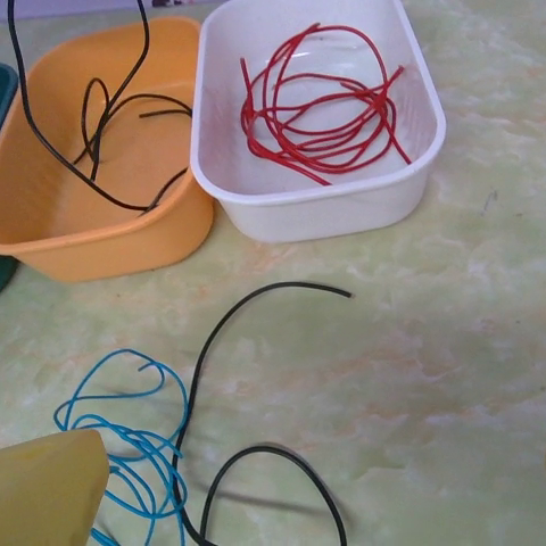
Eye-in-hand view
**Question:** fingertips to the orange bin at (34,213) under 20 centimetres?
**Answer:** no

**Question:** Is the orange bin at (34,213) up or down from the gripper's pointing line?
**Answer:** down

